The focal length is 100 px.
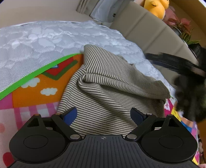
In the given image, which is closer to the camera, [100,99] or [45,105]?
[45,105]

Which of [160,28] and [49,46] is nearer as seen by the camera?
[49,46]

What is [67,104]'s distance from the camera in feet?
0.46

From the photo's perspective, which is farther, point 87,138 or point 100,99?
point 100,99

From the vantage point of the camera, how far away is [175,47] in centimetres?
52.1

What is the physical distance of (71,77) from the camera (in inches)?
6.82

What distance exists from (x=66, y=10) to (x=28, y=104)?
4.192 feet

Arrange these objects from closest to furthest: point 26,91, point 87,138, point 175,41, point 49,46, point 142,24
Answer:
point 87,138, point 26,91, point 49,46, point 175,41, point 142,24

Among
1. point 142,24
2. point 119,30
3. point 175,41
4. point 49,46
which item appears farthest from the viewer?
point 119,30

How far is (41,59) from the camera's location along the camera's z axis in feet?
0.58

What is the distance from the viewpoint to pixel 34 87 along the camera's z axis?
0.427 feet

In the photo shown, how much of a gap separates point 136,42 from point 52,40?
2.068ft

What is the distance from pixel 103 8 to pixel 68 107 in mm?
1456

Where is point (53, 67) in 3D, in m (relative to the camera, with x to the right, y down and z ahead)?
(-0.101, -0.035, 0.174)

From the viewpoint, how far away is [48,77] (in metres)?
0.16

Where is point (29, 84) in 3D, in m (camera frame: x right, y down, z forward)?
(-0.124, -0.001, 0.128)

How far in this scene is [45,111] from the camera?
0.12m

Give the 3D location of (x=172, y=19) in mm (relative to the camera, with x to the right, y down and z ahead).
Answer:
(633, -597, 542)

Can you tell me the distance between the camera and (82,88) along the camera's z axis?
16.2 cm

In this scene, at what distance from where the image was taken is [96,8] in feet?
3.48

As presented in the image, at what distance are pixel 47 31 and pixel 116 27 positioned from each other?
628 mm

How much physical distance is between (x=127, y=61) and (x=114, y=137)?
1.234ft

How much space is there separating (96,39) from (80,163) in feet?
1.39
